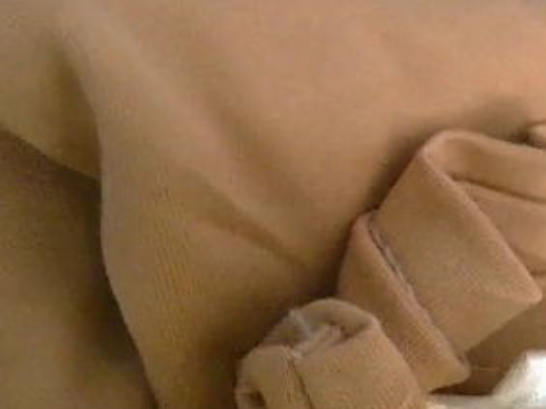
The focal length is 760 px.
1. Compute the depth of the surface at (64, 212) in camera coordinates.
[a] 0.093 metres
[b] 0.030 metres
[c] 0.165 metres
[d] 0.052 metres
[a]
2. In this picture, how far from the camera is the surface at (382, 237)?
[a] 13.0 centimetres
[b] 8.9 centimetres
[b]
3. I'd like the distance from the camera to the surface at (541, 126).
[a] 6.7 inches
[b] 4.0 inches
[b]
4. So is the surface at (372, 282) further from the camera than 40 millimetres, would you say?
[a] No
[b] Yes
[b]
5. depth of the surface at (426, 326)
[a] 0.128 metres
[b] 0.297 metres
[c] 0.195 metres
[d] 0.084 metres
[d]
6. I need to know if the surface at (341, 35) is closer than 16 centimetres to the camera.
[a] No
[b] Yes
[b]
